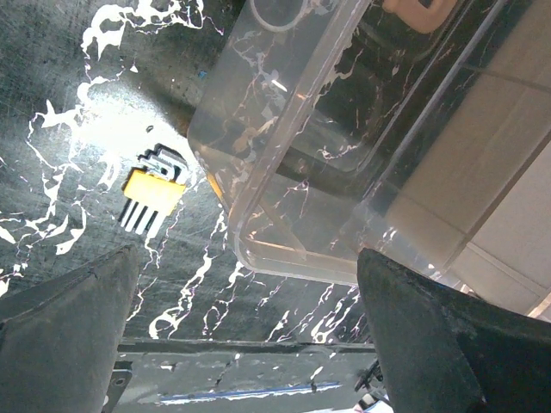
> Which lies at a shorter distance from the camera: the spot at pixel (433,249) or the spot at pixel (539,188)?
The spot at pixel (539,188) is the nearer one.
> Which lies at a shorter distance from the camera: the spot at pixel (337,140) or the spot at pixel (172,110)?
The spot at pixel (172,110) is the nearer one.
> Which lies at a shorter distance from the camera: the spot at pixel (360,376) or the spot at pixel (452,380)?
The spot at pixel (452,380) is the nearer one.
> How far is the spot at pixel (110,148) from me, looking through this camera? Measure in inches. No need to be exact.
Roughly 8 inches.
> Measure the spot at pixel (172,110) to the spot at pixel (337,140), straight line. Measure in inches. No need to be exact.
5 inches or so.
> I need the actual distance from the spot at pixel (110,148) to the spot at pixel (360,376), not the on-screen one. Measure in inches. No need to be exact.
Best guess: 21 inches.
